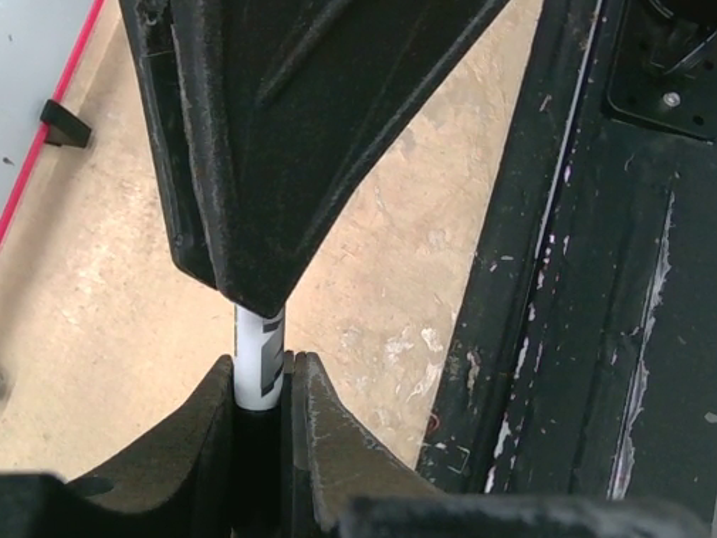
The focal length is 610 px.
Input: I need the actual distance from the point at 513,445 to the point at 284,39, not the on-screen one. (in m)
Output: 0.276 metres
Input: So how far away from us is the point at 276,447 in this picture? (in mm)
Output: 118 millimetres
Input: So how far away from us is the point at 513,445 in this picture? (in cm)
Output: 32.3 centimetres
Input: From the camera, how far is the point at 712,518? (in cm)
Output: 31.9 centimetres
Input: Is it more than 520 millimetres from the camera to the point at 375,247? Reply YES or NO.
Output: NO
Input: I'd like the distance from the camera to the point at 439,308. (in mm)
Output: 342 millimetres
